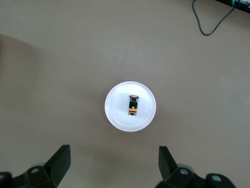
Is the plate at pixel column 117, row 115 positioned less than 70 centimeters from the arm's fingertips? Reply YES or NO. YES
